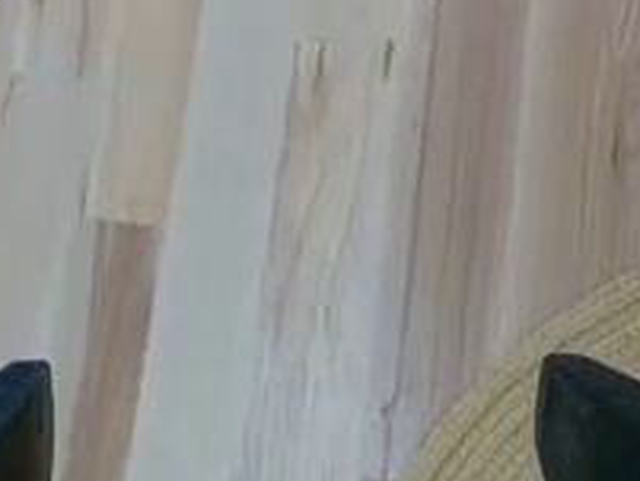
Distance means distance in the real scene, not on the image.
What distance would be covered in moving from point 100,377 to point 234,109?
119 mm

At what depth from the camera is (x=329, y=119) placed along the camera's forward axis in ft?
1.316

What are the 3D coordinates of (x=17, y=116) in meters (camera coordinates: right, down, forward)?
(-0.134, -0.055, 0.441)

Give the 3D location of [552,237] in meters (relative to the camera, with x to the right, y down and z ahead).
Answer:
(0.079, -0.001, 0.370)

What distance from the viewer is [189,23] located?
42.7 cm

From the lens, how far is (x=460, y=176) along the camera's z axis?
383 millimetres

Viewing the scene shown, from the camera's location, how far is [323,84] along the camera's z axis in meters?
0.405

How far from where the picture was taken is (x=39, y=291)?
42.0 cm

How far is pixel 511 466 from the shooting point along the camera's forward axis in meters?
0.355

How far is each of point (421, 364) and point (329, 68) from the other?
4.73 inches

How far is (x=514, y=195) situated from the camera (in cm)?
37.6

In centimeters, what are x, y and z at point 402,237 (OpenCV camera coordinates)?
(2.9, -0.1, 38.3)

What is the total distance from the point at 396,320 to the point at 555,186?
0.239 feet

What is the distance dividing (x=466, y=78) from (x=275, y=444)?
0.152 metres

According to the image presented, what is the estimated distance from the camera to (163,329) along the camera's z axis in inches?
15.81

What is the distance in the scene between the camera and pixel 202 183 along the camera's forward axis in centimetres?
41.0

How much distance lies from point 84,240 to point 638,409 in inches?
13.73
